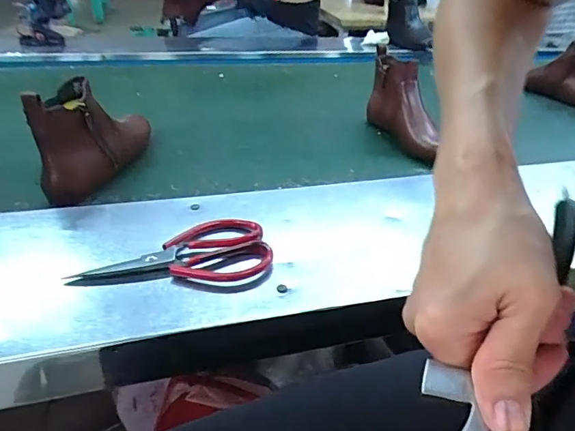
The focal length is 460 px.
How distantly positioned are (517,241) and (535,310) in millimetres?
30

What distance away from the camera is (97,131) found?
2.013ft

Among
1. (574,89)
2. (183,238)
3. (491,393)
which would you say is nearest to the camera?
(491,393)

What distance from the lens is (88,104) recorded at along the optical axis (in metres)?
0.603

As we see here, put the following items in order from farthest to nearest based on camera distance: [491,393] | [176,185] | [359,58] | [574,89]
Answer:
[359,58], [574,89], [176,185], [491,393]

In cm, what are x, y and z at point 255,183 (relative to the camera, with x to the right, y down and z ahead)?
(-4.8, -4.7, 68.2)

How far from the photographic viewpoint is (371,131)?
90.0 cm

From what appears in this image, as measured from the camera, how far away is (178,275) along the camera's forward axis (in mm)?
464

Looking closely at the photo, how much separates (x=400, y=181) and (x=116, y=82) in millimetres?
669

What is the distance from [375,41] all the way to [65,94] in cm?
106.2

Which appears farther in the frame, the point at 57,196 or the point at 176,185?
the point at 176,185

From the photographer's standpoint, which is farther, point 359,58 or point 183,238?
point 359,58

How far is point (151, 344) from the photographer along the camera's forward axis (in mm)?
398

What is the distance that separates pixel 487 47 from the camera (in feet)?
0.903

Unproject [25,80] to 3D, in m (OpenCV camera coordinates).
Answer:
(-0.587, -0.304, 1.024)

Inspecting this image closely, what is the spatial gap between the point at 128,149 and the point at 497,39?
1.807ft

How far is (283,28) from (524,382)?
4.860 ft

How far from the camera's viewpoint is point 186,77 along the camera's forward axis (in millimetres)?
1132

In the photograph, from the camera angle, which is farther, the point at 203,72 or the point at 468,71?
the point at 203,72

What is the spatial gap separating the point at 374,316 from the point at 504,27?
0.279 meters

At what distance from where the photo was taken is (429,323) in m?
0.207

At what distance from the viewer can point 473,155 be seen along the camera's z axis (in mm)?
228

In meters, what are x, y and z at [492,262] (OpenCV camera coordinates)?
(0.088, 0.020, 0.196)
